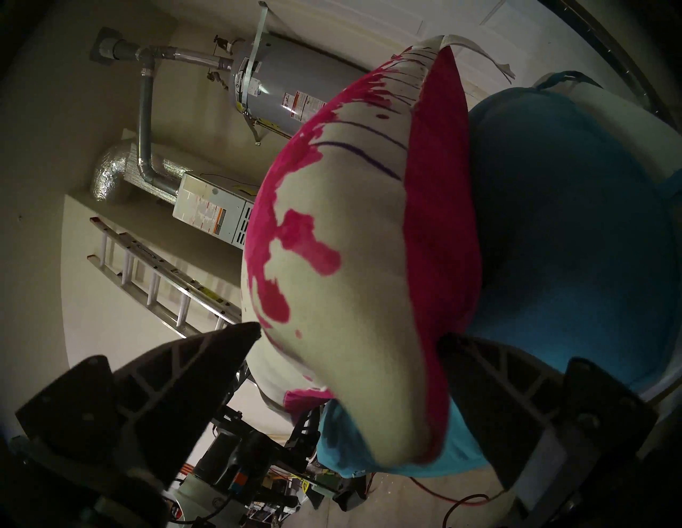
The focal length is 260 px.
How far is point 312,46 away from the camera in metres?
1.70

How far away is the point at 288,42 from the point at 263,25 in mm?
300

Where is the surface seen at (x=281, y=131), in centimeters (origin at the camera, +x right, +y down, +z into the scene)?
(-43.1, -97.4, 192.9)

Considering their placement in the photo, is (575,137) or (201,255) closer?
(575,137)

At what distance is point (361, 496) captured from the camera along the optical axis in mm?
1461

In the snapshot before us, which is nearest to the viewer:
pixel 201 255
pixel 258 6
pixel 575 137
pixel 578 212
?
pixel 578 212

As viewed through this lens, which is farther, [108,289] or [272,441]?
[108,289]

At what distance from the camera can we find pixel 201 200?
5.775 ft

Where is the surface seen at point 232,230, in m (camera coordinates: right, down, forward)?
(-0.743, -0.196, 1.803)

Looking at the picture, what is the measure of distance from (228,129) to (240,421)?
258.9 cm

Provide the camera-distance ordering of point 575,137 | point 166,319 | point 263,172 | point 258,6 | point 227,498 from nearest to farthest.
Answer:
point 575,137, point 227,498, point 258,6, point 166,319, point 263,172

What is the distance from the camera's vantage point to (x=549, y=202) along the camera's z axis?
0.15 metres

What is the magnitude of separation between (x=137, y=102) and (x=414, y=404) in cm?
323.8

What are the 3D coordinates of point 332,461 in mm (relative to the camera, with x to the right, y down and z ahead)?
(-7, 257, 296)

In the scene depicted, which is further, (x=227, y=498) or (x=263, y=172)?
(x=263, y=172)

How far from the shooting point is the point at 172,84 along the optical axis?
7.024 feet

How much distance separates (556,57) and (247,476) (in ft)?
4.61

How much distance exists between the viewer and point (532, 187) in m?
0.16

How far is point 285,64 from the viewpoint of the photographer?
1603 mm

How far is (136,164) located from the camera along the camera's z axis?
1905 mm

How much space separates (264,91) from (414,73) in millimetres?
1878

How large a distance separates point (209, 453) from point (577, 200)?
0.38 m

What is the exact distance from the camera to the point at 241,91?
1.71 meters
